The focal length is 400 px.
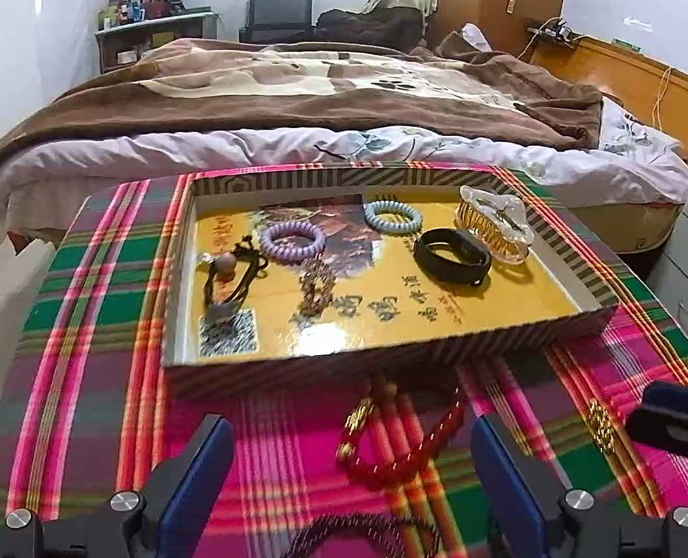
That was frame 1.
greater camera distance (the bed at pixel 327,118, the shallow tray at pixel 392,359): The bed
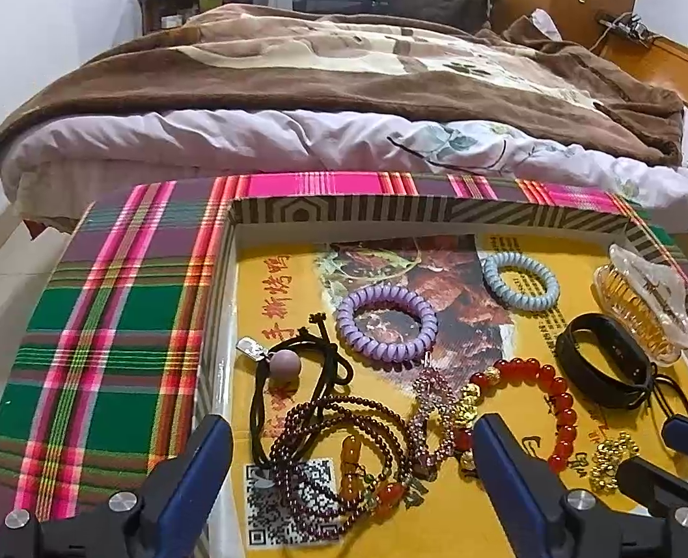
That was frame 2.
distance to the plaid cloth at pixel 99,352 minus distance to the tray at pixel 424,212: -3 in
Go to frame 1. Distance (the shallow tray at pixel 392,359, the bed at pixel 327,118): 27 in
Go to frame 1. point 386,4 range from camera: 91 in
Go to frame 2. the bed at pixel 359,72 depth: 31 in
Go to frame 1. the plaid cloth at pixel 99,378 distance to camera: 9 in
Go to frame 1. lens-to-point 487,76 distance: 61 in
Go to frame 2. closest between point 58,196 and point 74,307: Point 74,307
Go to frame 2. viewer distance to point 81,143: 20 in
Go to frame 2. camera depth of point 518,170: 22 in
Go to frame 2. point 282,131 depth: 22 in
